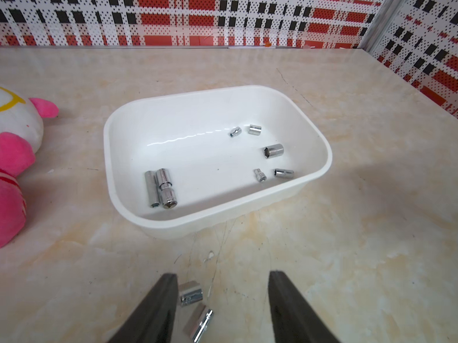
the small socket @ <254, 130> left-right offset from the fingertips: Right 5 cm.
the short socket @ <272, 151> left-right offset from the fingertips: Right 8 cm.
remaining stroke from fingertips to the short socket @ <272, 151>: 21 cm.
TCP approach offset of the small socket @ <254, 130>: 25 cm.
